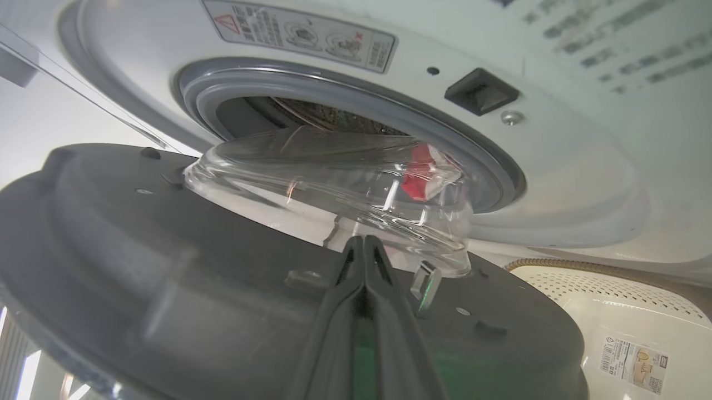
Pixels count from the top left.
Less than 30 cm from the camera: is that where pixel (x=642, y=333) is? no
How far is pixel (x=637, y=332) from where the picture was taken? 39.3 cm
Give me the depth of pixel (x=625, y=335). 39.7 cm
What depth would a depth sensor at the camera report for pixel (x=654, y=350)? 38.4 cm
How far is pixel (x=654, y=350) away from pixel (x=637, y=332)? 3.5 cm
